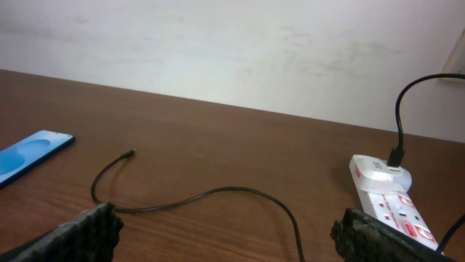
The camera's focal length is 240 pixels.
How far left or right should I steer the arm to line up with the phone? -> left 32.8 cm
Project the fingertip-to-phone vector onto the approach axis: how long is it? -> 26.4 cm
